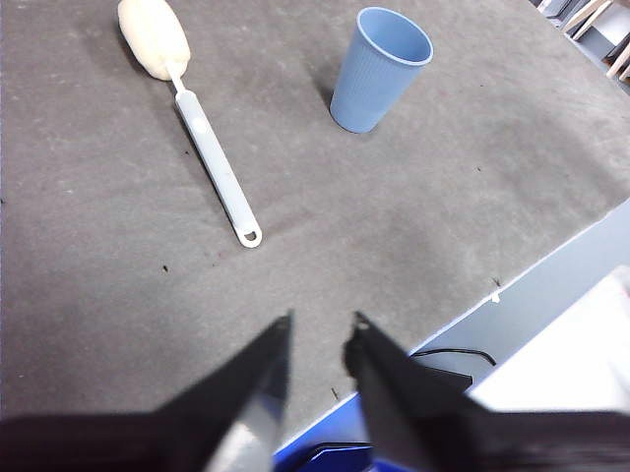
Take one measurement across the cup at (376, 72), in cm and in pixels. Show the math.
Actual span ≈ 7.0 cm
Endpoints: (342, 62), (409, 82)
Span in the image = √((409 - 342)² + (82 - 62)²) = 70 px
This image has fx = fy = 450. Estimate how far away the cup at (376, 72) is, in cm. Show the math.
Depth = focal length × actual span / span in the image = 450 × 7.0 / 70 = 45.0 cm
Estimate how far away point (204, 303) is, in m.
0.335
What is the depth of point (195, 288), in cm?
33.9
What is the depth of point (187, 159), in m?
0.402
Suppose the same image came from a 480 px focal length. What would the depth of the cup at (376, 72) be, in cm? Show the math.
Depth = focal length × actual span / span in the image = 480 × 7.0 / 70 = 48.0 cm
